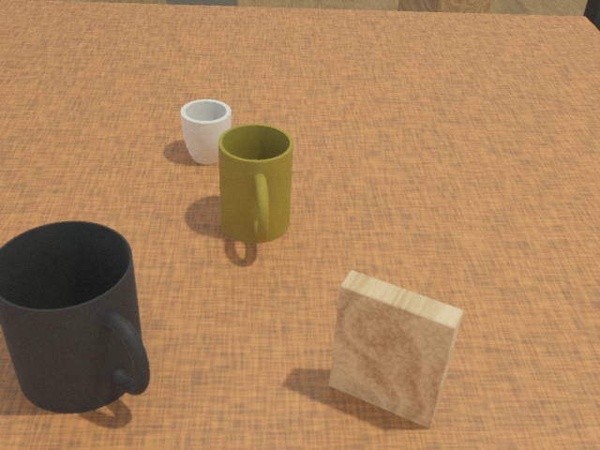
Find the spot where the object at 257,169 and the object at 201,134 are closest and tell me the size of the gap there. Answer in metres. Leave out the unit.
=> 0.07
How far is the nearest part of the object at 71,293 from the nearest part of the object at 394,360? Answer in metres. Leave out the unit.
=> 0.12
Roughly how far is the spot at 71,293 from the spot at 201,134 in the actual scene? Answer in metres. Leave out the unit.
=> 0.24
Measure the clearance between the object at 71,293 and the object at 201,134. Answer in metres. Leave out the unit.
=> 0.23
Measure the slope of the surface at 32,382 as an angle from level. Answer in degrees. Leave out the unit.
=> 89
